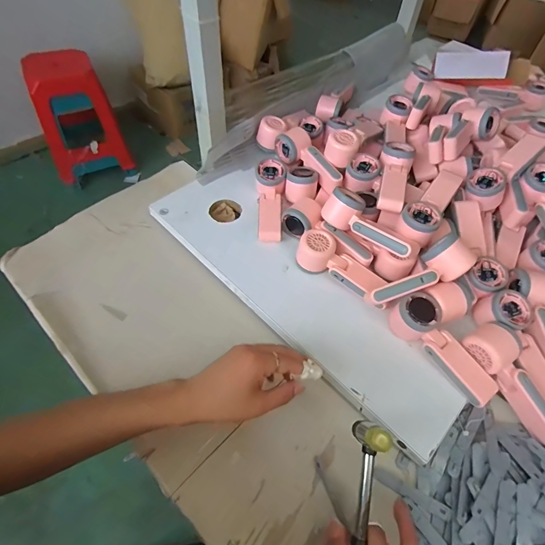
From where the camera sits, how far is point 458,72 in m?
0.889

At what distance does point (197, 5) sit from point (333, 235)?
1.253ft

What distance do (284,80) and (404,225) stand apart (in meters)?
0.457

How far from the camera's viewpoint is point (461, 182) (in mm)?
574

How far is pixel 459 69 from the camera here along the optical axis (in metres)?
0.886

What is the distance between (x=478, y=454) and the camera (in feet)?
1.457

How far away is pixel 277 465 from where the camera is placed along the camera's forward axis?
44.8cm

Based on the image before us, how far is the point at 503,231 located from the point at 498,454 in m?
0.362

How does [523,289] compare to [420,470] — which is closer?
[420,470]

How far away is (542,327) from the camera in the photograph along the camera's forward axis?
503mm

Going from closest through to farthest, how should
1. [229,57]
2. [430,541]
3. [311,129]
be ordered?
[430,541], [311,129], [229,57]

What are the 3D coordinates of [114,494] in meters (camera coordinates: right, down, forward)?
(-0.473, 0.666, 1.041)

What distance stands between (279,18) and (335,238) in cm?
174.6

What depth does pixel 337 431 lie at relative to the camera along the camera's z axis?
47.0 cm

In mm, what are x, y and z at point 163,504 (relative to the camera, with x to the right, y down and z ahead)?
(-331, 707, 1060)

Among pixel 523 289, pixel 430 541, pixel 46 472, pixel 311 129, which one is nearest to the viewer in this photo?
pixel 46 472

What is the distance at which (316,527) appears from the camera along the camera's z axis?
1.348 feet

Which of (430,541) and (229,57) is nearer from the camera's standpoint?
(430,541)

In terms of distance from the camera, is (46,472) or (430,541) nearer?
(46,472)

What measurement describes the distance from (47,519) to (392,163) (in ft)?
4.329

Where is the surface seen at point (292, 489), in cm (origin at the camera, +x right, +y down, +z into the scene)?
(2.5, 27.2, 43.4)

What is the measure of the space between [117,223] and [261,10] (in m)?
1.615

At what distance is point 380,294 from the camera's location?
49.5 centimetres
